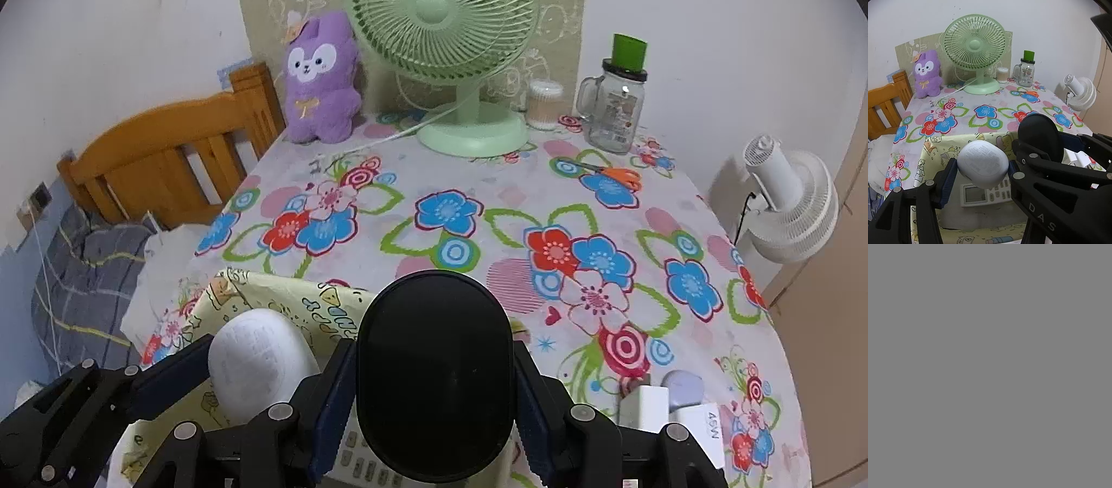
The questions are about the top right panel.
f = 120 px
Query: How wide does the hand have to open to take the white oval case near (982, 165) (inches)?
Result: 2.0 inches
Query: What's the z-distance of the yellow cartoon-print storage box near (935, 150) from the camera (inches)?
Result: 7.2 inches
